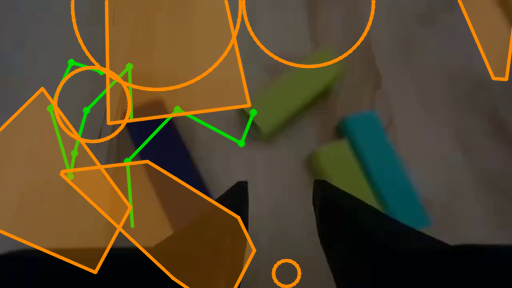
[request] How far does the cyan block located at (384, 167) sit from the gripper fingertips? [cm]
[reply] 7.8 centimeters
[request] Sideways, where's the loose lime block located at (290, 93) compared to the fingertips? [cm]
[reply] Right 1.0 centimeters
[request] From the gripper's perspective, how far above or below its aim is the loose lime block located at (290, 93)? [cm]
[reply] Up 3.1 centimeters
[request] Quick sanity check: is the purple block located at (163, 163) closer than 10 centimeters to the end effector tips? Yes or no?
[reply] Yes
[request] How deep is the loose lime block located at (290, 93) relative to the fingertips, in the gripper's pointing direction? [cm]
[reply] 6.9 centimeters
